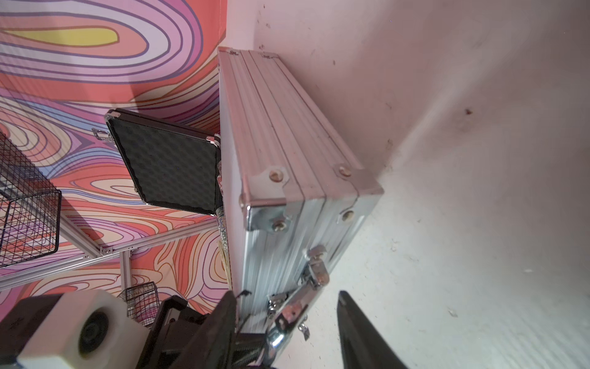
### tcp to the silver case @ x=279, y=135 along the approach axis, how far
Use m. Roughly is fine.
0.05

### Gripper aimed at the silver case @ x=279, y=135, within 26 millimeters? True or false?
false

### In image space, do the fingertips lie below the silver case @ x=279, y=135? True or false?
true

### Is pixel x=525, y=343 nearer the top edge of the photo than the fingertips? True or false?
false

